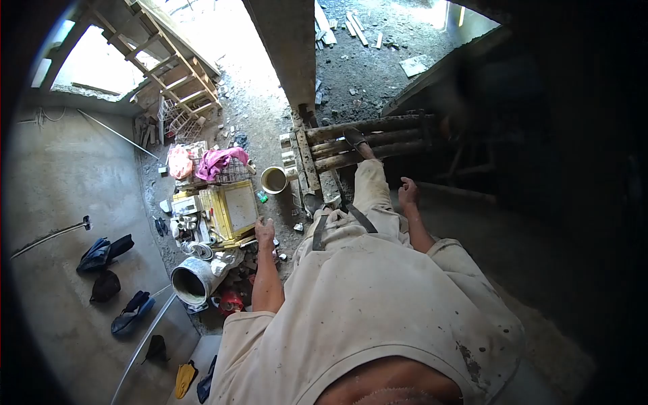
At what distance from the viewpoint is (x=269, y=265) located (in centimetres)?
51.0

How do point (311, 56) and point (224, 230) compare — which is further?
point (224, 230)

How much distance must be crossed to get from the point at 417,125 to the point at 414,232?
1.135 m

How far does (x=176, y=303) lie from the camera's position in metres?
2.570

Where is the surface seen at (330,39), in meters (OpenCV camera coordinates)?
(0.105, -2.676, 2.538)

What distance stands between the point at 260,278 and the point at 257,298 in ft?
0.192

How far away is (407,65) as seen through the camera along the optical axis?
2625mm

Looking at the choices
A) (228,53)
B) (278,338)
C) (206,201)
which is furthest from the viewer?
(228,53)

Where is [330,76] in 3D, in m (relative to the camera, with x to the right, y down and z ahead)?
(0.100, -1.926, 2.645)

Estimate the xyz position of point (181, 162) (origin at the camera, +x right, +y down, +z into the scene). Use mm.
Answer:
(-1626, -501, 1935)

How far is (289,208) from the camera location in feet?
8.966

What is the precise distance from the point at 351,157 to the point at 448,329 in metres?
1.248

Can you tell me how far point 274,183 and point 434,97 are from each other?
80.91 inches

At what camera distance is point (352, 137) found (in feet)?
3.925

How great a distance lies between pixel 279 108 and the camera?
8.586ft

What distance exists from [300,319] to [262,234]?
0.393m

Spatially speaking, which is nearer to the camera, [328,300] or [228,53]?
[328,300]

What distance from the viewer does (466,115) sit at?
1277mm

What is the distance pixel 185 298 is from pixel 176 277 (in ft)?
1.059

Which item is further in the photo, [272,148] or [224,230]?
[272,148]

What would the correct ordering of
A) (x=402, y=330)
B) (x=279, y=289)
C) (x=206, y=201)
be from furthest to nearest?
1. (x=206, y=201)
2. (x=279, y=289)
3. (x=402, y=330)

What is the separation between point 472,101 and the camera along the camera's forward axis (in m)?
1.214

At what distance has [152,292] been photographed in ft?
7.174
